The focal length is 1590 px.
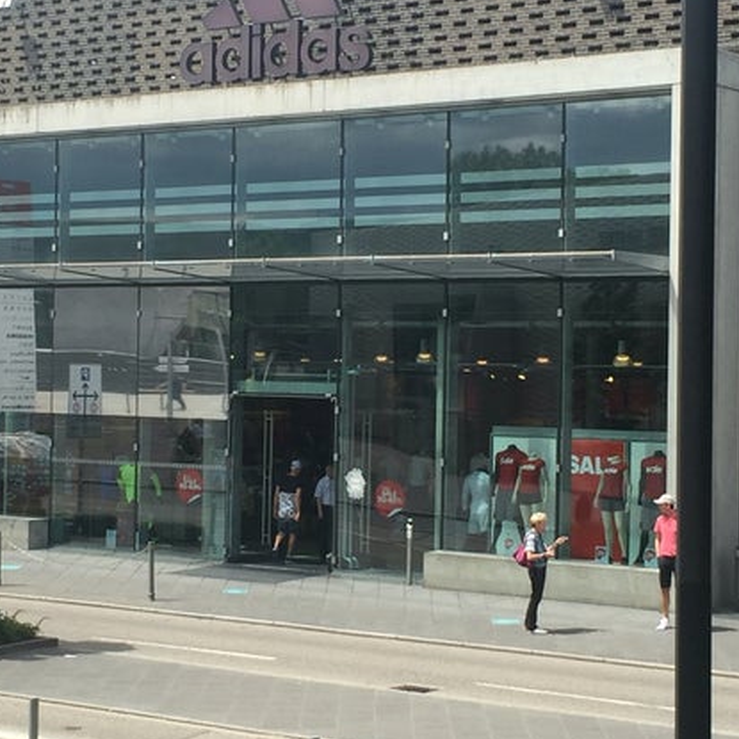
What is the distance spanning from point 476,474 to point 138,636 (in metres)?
8.25

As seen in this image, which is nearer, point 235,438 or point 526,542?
point 526,542

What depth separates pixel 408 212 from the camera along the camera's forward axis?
29.0 meters

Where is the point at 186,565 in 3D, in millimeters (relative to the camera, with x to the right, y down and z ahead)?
(-3623, 3869, 31426)

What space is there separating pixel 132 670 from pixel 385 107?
13103 millimetres

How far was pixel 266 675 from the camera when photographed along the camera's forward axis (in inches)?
781

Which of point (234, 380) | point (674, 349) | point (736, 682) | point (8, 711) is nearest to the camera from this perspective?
point (8, 711)

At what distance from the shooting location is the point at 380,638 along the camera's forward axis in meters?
23.6

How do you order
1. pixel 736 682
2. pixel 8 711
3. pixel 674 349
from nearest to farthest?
pixel 8 711 → pixel 736 682 → pixel 674 349

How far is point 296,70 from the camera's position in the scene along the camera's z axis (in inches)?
1249

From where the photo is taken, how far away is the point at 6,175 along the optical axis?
111 feet

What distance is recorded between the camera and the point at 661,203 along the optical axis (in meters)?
26.9

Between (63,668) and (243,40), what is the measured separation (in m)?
16.6

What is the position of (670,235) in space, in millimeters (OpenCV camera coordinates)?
(5021, -2230, 26706)

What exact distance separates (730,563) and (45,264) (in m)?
14.5

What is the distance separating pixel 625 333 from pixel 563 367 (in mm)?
1274

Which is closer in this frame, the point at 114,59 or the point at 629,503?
the point at 629,503

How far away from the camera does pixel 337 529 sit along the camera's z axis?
3058 cm

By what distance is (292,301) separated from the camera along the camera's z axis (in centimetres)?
3072

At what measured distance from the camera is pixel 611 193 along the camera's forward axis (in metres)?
27.4

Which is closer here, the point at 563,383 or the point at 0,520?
the point at 563,383

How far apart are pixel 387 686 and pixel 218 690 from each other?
209cm

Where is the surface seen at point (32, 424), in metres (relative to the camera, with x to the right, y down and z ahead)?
(-7.14, 1.17, 33.64)
